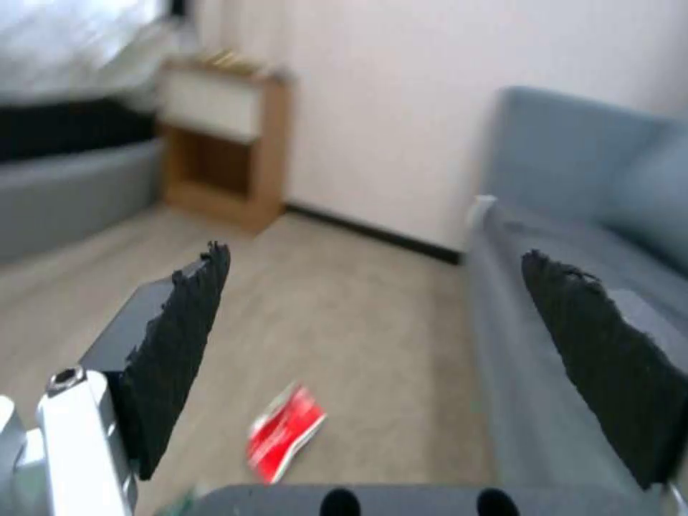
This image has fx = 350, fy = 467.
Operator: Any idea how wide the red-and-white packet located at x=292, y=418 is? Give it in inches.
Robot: 3.8
